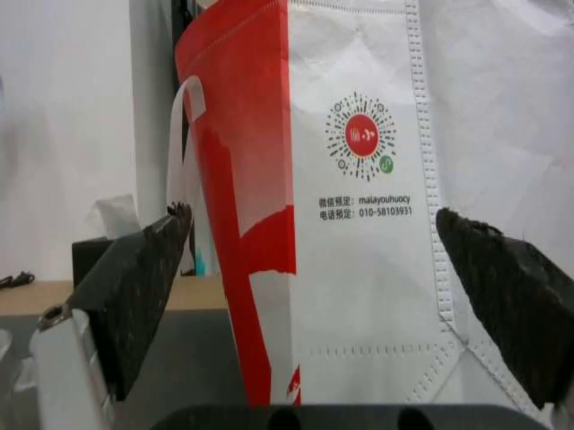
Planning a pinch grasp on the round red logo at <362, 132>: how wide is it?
Somewhere near 2.2 centimeters.

